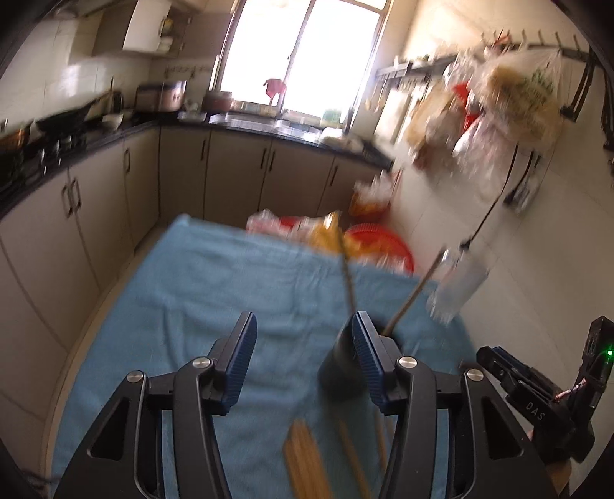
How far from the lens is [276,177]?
134.2 cm

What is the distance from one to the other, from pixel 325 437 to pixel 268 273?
0.975 ft

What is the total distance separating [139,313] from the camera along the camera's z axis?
0.281 m

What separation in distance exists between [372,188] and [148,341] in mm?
1185

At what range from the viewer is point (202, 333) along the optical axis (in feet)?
0.981

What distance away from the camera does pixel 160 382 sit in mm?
65

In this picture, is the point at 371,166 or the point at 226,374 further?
the point at 371,166

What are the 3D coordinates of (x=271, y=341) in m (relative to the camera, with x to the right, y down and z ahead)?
(-0.049, 0.125, 0.327)

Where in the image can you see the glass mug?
(457, 284)

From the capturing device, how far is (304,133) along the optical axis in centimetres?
132.9

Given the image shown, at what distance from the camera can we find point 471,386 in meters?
0.057

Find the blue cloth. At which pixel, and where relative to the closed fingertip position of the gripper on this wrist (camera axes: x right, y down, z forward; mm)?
[215,292], offset (-147, 25, 234)

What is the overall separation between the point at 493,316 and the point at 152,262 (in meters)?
0.812

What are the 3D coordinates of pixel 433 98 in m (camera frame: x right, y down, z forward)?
(0.573, -0.708, 0.768)

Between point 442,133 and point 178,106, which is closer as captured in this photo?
point 442,133

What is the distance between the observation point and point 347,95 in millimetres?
1544

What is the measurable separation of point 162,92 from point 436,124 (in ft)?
4.687

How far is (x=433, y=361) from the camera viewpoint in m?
0.366

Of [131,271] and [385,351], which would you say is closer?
[385,351]

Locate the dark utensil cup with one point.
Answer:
[340, 365]
